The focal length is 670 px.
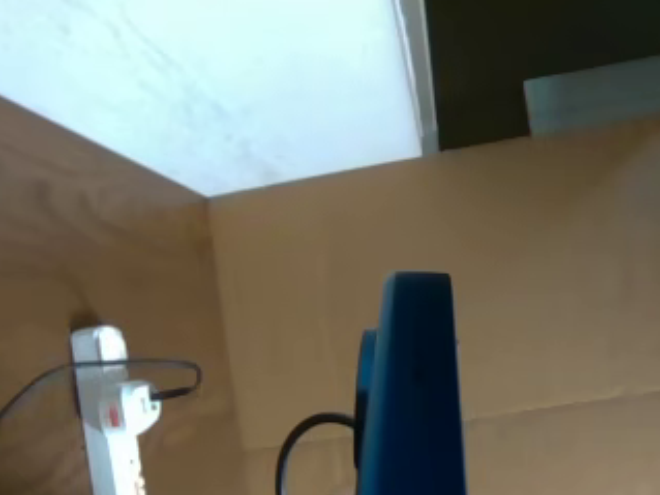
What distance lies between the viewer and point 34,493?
570 millimetres

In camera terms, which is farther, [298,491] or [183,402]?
[298,491]

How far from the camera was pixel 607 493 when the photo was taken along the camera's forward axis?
0.921 meters

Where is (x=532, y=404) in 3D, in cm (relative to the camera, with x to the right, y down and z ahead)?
(30.0, 23.3, 95.8)

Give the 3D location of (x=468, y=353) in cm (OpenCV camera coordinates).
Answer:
(20.9, 15.8, 98.7)

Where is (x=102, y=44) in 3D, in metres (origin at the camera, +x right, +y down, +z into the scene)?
(-0.180, -0.161, 0.570)

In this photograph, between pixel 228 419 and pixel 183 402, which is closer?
pixel 183 402

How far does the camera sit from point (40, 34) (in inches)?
21.27

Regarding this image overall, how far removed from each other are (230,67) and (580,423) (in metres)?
0.689

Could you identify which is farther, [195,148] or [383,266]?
[383,266]

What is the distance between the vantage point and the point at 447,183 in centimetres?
102.1

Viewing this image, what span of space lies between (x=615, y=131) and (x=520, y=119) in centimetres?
14.1

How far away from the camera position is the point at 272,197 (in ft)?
3.573

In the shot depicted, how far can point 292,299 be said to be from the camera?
106.0cm

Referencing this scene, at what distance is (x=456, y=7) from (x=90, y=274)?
49.5 centimetres

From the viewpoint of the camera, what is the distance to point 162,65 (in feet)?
2.036

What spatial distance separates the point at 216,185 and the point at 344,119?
12.09 inches

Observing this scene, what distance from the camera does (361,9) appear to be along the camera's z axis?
55.7 centimetres

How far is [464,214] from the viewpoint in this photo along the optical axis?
1.009 m

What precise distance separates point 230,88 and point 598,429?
0.691 metres

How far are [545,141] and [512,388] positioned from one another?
37.1 centimetres

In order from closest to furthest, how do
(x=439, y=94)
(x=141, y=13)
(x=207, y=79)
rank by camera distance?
(x=141, y=13) → (x=207, y=79) → (x=439, y=94)

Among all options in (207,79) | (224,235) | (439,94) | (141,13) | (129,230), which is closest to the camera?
(141,13)
